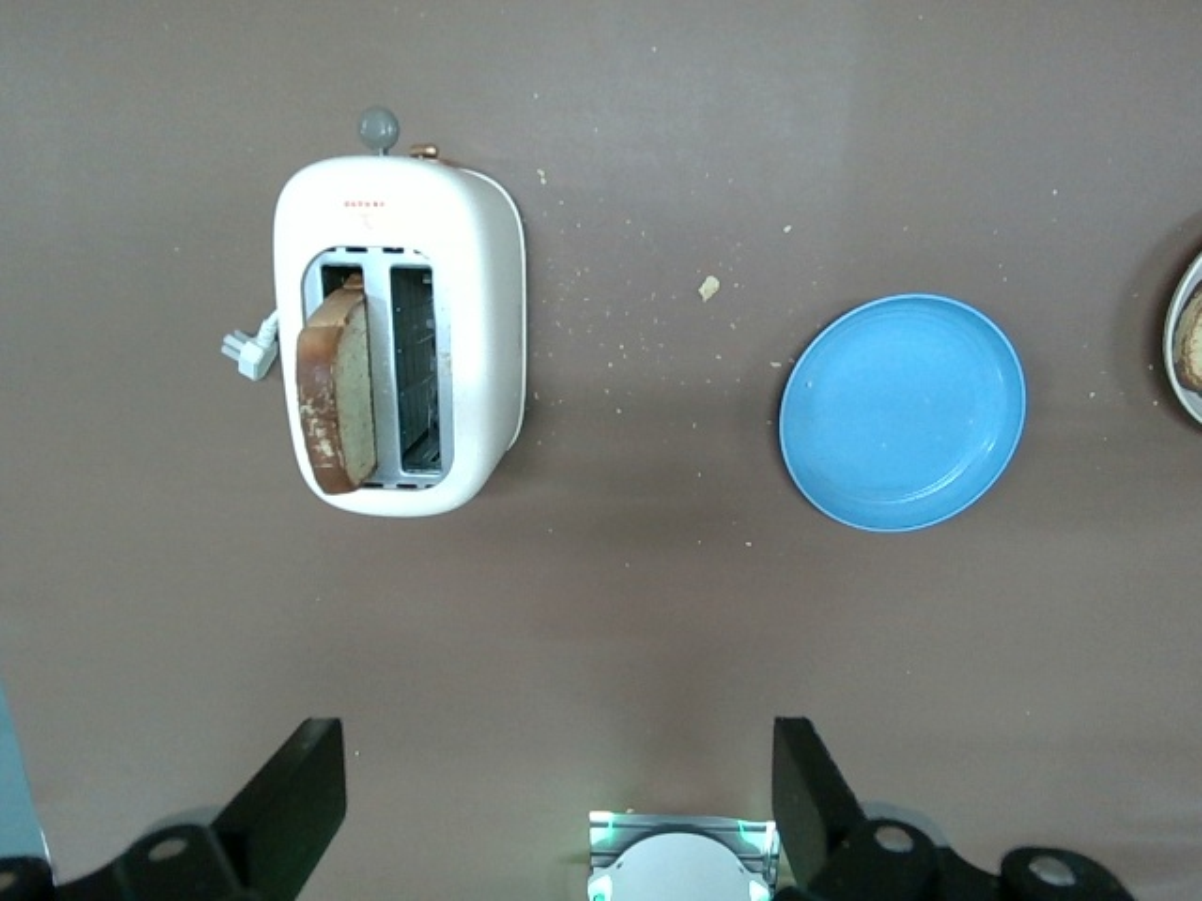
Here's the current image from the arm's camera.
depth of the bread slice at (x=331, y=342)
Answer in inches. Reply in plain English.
The estimated depth of the bread slice at (x=331, y=342) from the camera is 14.9 inches.
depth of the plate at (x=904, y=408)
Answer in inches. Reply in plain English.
The estimated depth of the plate at (x=904, y=408) from the camera is 23.7 inches.
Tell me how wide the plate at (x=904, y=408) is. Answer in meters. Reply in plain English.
The plate at (x=904, y=408) is roughly 0.195 meters across.
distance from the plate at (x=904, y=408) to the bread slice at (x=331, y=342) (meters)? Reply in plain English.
The direct distance between the plate at (x=904, y=408) and the bread slice at (x=331, y=342) works out to 0.451 meters.
